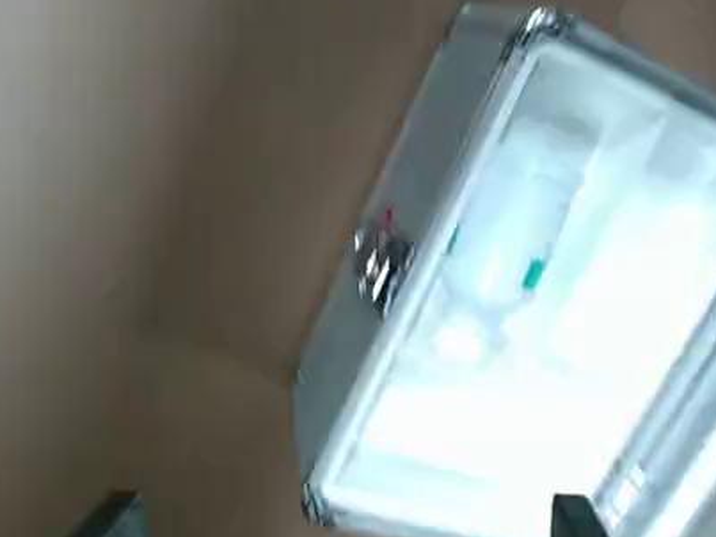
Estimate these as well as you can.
how far away is the open silver aluminium medical kit located at (564, 326) from the camera in this shot
=> It's 31.2 cm away.
Roughly how far is the open silver aluminium medical kit located at (564, 326) from the spot at pixel (651, 372) in the actual scene?
=> 6.0 cm
Need depth of the spot at pixel (329, 328) from the camera.
=> That's 38.3 cm.
How far does the spot at pixel (583, 294) lie from the point of view of this shot?
=> The spot at pixel (583, 294) sits about 30.7 cm away.
What's the range from the camera to the spot at pixel (651, 372)?
=> The camera is 33.4 cm from the spot at pixel (651, 372).
The spot at pixel (571, 281) is less than 59 cm from camera, true? Return a boolean.
=> true
Please tell me the depth of the spot at pixel (274, 404) as seen from the camera.
=> Maybe 43.7 cm.
Tell me how far into the scene the spot at pixel (452, 98) sits, measured from the camera.
=> That's 31.3 cm.
